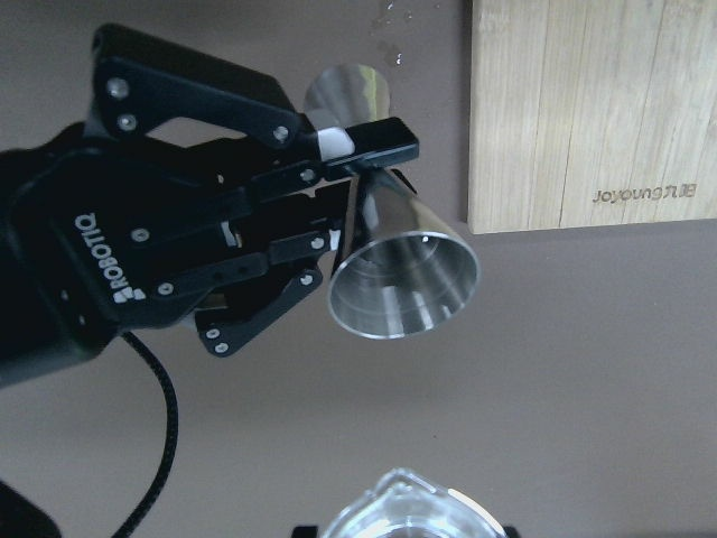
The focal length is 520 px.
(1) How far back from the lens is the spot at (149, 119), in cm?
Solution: 14.5 cm
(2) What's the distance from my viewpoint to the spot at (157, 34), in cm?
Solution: 32.8 cm
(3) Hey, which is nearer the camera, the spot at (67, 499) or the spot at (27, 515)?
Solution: the spot at (27, 515)
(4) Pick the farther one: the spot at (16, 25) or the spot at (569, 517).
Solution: the spot at (569, 517)
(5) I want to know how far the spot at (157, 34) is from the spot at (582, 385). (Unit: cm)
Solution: 44.6 cm
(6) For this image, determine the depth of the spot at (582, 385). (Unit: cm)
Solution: 47.8 cm
